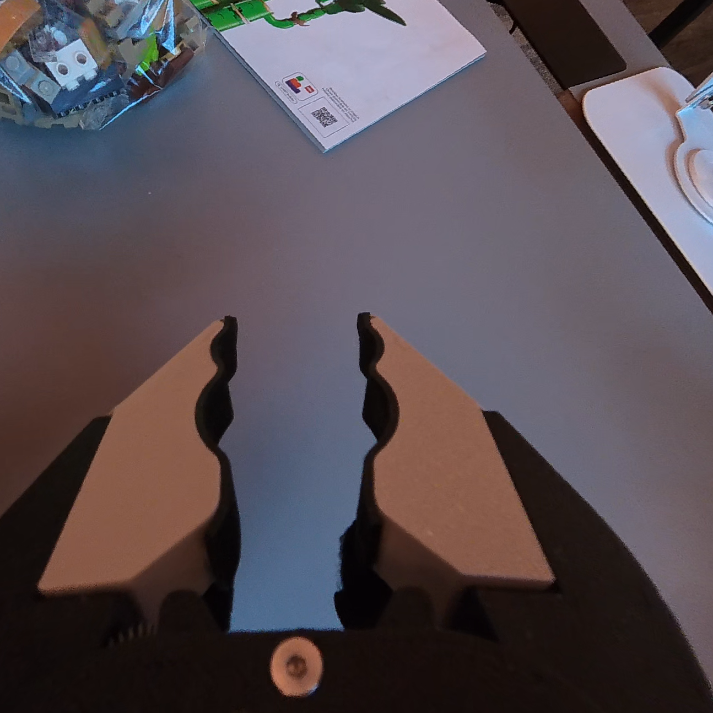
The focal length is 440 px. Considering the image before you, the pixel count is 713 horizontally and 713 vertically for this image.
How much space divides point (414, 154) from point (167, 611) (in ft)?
0.91

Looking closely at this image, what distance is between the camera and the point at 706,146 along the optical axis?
408mm

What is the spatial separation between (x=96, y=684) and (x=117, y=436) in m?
0.05

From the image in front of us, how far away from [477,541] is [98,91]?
0.700ft

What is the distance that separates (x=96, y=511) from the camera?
68mm

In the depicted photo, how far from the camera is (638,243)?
0.34 meters

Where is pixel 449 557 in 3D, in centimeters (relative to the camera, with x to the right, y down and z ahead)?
(1.3, 3.0, 6.7)

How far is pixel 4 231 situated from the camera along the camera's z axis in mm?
166

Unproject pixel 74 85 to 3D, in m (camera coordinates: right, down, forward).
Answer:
(-0.109, -0.104, 0.158)

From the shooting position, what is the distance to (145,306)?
0.18 meters

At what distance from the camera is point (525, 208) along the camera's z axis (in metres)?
0.30

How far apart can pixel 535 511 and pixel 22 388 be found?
17.3 cm

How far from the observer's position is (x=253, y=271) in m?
0.21

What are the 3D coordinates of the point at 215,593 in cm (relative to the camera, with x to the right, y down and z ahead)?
(-5.4, 8.8, 15.9)

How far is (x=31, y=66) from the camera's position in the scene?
14.8cm

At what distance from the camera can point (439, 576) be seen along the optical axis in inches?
2.61

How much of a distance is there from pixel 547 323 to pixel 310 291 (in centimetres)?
14.7
